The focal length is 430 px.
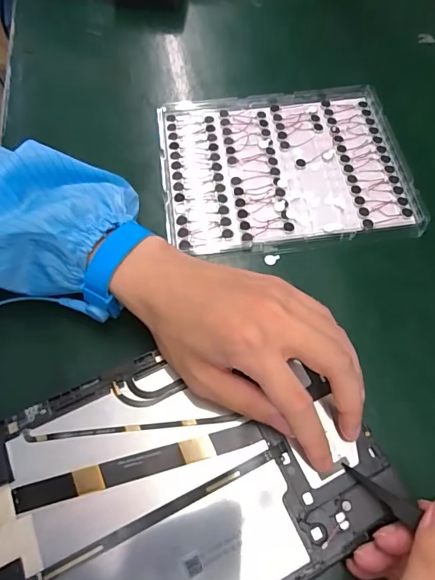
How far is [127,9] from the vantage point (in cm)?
48.1

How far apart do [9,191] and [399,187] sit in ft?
0.999

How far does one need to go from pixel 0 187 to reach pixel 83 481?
0.620 ft

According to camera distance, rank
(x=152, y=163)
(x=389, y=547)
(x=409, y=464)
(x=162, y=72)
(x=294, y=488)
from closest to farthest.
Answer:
(x=389, y=547) < (x=294, y=488) < (x=409, y=464) < (x=152, y=163) < (x=162, y=72)

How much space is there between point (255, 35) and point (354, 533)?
0.493 metres

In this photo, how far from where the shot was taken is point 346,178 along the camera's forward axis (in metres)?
0.366

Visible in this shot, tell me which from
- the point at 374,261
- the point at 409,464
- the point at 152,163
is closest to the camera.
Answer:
the point at 409,464

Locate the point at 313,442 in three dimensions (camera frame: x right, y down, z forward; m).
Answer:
(0.052, 0.080, 0.231)

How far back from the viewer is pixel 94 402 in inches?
10.66

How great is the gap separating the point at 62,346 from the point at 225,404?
13.9 centimetres

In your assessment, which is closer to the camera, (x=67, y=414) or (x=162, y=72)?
(x=67, y=414)

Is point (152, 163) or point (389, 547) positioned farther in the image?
point (152, 163)

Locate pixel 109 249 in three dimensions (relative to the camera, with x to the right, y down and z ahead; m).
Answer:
(-0.069, -0.028, 0.279)

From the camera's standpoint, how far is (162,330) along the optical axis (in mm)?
261

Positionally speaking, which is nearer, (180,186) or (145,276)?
(145,276)

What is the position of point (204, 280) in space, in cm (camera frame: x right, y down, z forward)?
(-0.7, -0.7, 26.1)

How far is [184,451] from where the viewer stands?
10.18 inches

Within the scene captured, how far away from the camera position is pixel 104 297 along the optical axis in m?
0.280

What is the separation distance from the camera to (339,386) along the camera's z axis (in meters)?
0.232

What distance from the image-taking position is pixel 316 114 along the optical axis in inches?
15.73

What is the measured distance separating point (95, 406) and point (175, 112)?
279mm

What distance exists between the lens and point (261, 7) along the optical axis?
19.29 inches

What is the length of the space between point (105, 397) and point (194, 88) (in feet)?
1.051
